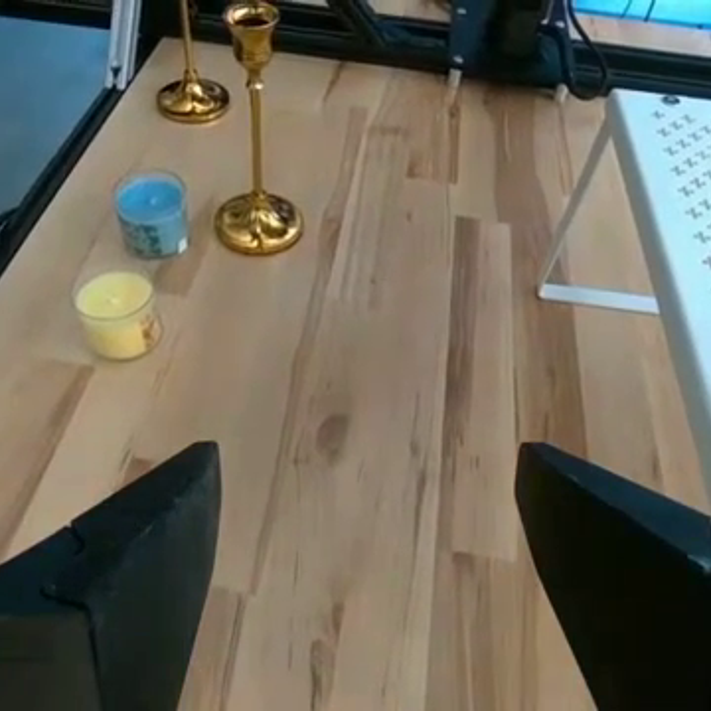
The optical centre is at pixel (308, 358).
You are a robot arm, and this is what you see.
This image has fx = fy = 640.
Estimate the small blue candle's position minus the fingertip point, component-wise along the camera axes x forward, y left, z up, in centimeters.
Answer:
(35.1, 13.1, 13.8)
